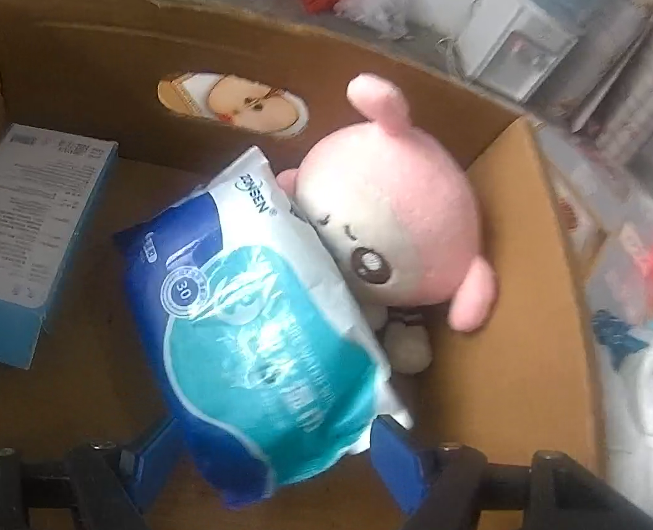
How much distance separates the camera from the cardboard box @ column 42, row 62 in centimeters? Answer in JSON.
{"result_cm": 18.8}
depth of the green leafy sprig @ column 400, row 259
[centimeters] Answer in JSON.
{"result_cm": null}
